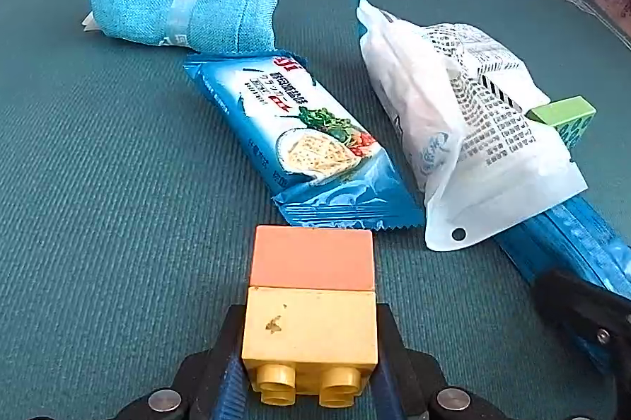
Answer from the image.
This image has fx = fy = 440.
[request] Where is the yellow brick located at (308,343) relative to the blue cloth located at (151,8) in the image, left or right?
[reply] Right
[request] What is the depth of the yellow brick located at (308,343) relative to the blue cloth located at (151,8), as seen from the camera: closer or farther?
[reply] Closer
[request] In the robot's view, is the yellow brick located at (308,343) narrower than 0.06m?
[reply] Yep
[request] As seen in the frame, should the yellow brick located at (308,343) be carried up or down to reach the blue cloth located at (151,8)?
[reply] Up
